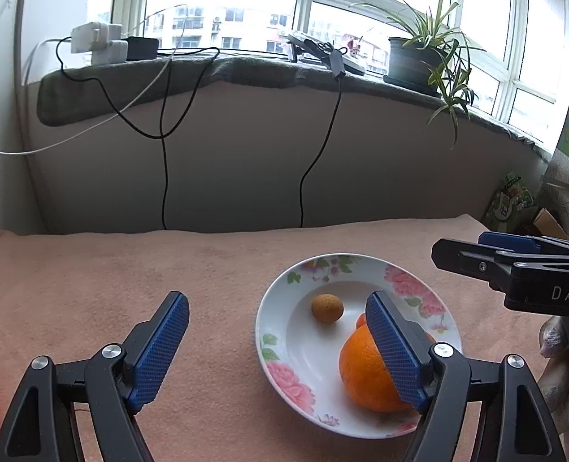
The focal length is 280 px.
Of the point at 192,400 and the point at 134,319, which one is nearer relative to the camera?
the point at 192,400

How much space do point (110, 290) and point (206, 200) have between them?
0.243 metres

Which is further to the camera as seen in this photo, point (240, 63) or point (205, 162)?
point (205, 162)

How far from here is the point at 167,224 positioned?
0.444 m

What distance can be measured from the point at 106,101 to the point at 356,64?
620 mm

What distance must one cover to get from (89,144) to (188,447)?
416 millimetres

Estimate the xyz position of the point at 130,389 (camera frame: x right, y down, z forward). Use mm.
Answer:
(-45, 48, 62)

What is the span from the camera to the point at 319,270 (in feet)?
0.842

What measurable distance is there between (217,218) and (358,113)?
0.994 ft

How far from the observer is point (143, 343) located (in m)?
0.077

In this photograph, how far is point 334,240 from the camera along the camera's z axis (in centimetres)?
34.2

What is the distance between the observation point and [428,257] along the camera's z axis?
340 mm

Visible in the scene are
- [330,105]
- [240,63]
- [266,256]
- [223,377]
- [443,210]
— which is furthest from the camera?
[443,210]

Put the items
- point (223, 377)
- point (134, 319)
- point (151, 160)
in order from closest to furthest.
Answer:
point (223, 377)
point (134, 319)
point (151, 160)

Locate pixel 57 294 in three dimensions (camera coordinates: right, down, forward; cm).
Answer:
(-22.6, 6.6, 20.1)

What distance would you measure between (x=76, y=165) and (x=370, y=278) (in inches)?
17.91

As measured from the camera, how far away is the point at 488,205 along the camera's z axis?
0.721m

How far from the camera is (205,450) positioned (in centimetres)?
13.4

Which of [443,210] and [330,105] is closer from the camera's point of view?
[330,105]

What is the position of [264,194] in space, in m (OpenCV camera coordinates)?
(-0.033, -0.061, 0.463)

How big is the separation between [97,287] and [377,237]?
344 millimetres

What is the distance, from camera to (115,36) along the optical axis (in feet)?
0.955

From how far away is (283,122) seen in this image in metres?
0.402
